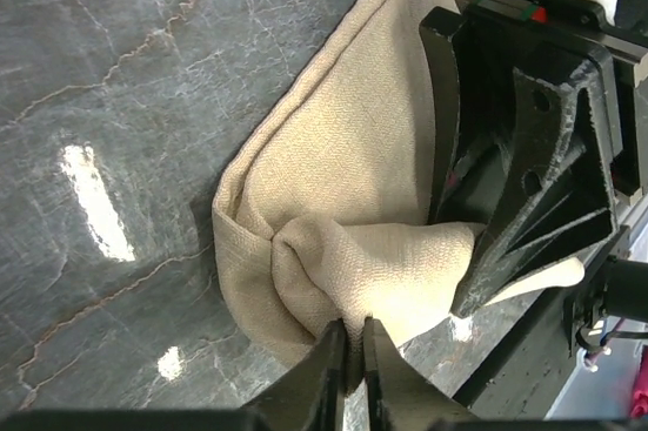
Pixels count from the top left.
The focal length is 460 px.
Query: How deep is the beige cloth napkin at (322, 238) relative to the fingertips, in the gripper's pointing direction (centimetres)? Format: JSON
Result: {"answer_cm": 2.6}
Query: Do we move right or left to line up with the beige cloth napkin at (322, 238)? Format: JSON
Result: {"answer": "left"}
